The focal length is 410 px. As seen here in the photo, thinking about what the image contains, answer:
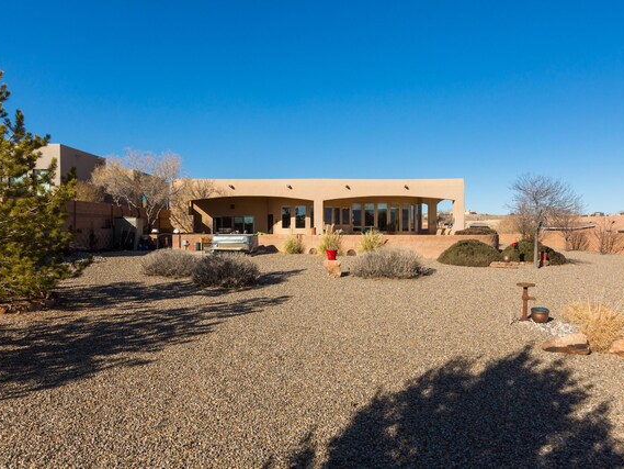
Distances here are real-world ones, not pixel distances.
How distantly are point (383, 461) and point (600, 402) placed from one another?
8.60ft

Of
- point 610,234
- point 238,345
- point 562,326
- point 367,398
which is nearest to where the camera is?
point 367,398

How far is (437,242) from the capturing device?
19.4 metres

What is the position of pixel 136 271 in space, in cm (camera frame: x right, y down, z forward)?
(-608, 130, 1427)

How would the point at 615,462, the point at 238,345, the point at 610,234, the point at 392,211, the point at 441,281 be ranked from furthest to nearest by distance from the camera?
the point at 392,211, the point at 610,234, the point at 441,281, the point at 238,345, the point at 615,462

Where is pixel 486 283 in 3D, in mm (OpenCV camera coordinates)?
(5235, 1481, 12054)

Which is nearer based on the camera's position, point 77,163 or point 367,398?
point 367,398

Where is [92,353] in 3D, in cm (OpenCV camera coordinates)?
(-299, 161, 562)

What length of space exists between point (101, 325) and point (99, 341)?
1043 millimetres

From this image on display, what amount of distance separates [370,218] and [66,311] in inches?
956

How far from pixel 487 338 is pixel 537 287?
648 cm

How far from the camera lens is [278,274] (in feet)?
46.8

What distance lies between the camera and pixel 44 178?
8.30m

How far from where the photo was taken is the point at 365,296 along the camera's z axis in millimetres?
10171

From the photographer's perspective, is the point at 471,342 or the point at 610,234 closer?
the point at 471,342

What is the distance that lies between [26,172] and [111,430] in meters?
6.59

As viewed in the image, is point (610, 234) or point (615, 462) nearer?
point (615, 462)

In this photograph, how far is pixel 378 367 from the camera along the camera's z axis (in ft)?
16.7

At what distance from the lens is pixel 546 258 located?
17302mm

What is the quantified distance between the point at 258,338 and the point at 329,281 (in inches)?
247

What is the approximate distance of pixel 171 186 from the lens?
2861 cm

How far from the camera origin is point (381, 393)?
4.28 metres

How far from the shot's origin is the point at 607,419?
12.3ft
